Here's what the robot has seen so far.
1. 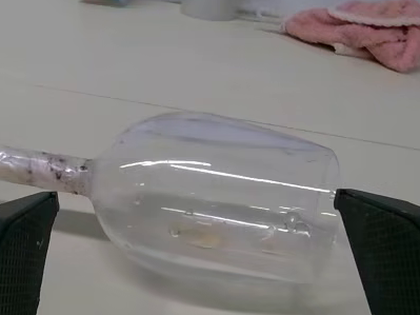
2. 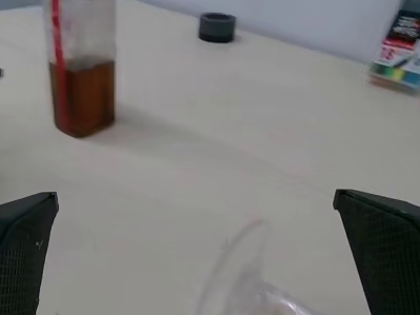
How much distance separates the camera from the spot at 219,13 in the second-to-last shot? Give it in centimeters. 60.7
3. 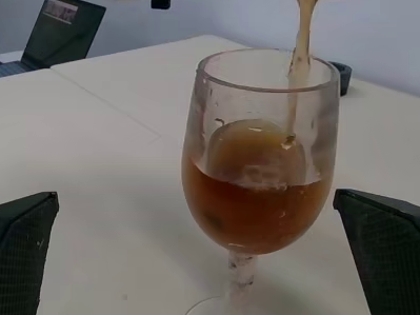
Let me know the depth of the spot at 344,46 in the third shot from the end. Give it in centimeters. 55.3
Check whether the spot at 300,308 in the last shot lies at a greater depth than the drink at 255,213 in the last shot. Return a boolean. true
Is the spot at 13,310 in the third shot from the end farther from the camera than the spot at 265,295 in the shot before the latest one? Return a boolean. false
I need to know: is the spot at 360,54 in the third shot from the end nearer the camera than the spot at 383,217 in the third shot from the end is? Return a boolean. false
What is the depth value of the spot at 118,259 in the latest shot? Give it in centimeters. 31.5
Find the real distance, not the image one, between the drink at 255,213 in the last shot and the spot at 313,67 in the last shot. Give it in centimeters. 7.4
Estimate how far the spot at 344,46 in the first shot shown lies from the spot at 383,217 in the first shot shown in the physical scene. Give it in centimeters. 50.7
